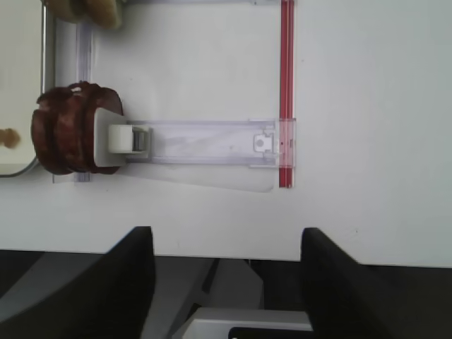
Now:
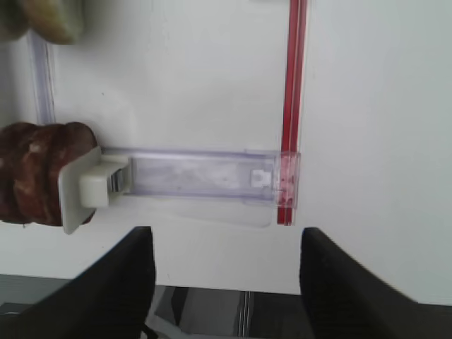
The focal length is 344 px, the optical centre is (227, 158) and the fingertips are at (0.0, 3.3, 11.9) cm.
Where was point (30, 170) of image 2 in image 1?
[72, 106]
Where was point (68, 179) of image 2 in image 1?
[100, 123]
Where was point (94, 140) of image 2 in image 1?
[122, 109]
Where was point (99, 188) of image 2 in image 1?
[125, 134]
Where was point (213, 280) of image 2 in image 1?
[220, 248]
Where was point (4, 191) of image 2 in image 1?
[46, 129]
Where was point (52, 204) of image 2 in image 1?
[85, 140]
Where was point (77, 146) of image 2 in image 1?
[109, 103]
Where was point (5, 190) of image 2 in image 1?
[47, 128]
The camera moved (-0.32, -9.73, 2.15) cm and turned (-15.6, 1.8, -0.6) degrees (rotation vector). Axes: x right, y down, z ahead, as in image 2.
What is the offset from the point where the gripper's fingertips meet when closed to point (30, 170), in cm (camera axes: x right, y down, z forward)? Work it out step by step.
Same point in image 1: (72, 106)
Lens distortion: small
Corrected for the turn = (72, 106) rotated by (15.6, -1.8, 0.6) degrees = (46, 0)
Parallax in y = 0 - 170 = -170 px
Pixels from centre = 0 - 158 = -158 px
Depth = (focal length * move down - pixels from centre * move ahead) / parallax = (344 * (-9.73) - (-158) * 2.15) / (-170) = (-3347.12 - (-339.7)) / (-170) = -3007.42 / (-170) = 17.7 cm
Right of the camera = (x - centre x) * depth / focal length = (30 - 227) * 17.7 / 344 = -10.1 cm
Down from the camera = (y - centre y) * depth / focal length = (170 - 158) * 17.7 / 344 = 0.6 cm
Offset = (right, down, depth) - fingertips = (-10.1, 0.6, 17.7) - (0.0, 3.3, 11.9) = (-10.1, -2.7, 5.8) cm
Between the fingers? no
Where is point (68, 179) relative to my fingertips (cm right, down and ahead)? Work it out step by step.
Same point in image 1: (100, 123)
Lens distortion: small
Corrected for the turn = (100, 123) rotated by (15.6, -1.8, 0.6) degrees = (79, 20)
Parallax in y = 20 - 179 = -159 px
Pixels from centre = 20 - 158 = -138 px
Depth = (focal length * move down - pixels from centre * move ahead) / parallax = (344 * (-9.73) - (-138) * 2.15) / (-159) = (-3347.12 - (-296.7)) / (-159) = -3050.42 / (-159) = 19.2 cm
Right of the camera = (x - centre x) * depth / focal length = (68 - 227) * 19.2 / 344 = -8.9 cm
Down from the camera = (y - centre y) * depth / focal length = (179 - 158) * 19.2 / 344 = 1.2 cm
Offset = (right, down, depth) - fingertips = (-8.9, 1.2, 19.2) - (0.0, 3.3, 11.9) = (-8.9, -2.1, 7.3) cm
Between the fingers? no
